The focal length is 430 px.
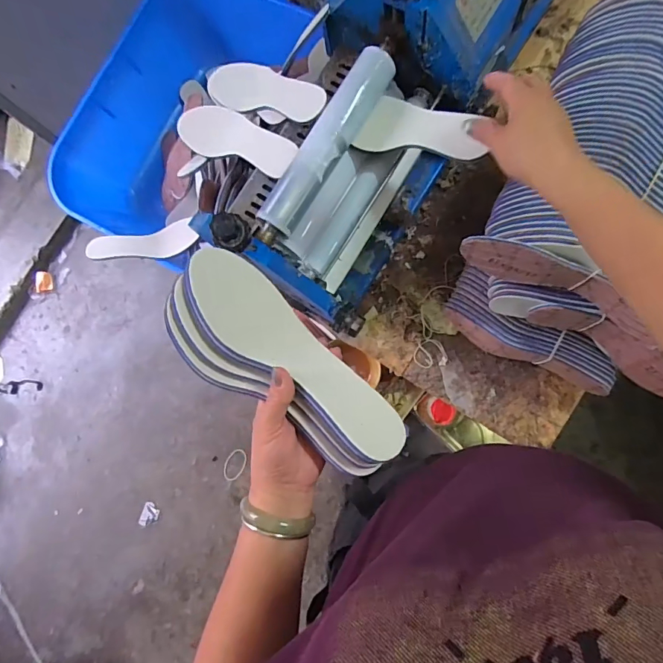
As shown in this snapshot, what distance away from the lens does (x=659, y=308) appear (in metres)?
0.312

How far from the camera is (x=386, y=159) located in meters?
0.586

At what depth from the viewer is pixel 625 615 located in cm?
15.8

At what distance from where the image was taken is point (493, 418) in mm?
644

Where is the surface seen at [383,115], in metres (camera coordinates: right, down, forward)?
(0.069, -0.287, 0.573)

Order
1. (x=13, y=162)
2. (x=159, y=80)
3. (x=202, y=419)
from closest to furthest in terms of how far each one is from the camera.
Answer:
(x=159, y=80)
(x=202, y=419)
(x=13, y=162)

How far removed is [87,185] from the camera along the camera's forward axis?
0.947m

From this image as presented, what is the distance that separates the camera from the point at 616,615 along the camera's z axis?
0.159 meters

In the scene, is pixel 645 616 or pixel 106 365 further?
pixel 106 365

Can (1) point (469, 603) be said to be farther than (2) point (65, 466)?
No

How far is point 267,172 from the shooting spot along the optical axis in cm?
60.9

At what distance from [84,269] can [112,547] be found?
0.955 m

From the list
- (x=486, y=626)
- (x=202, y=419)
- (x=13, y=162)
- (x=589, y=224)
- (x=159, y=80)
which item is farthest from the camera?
(x=13, y=162)

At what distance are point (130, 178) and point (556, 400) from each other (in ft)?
3.326

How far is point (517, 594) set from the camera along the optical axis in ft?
0.615

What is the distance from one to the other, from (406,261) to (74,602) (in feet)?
5.016

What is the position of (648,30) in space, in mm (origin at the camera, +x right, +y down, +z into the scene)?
(355, -337, 482)

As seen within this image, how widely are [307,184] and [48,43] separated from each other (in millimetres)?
1002

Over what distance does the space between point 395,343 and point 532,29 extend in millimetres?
559

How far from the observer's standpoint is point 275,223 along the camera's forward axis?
535 millimetres

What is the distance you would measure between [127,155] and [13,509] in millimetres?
1266

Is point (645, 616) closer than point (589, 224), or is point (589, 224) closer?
point (645, 616)

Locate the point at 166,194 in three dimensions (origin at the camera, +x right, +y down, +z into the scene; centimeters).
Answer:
(-39.1, -32.6, 102.1)
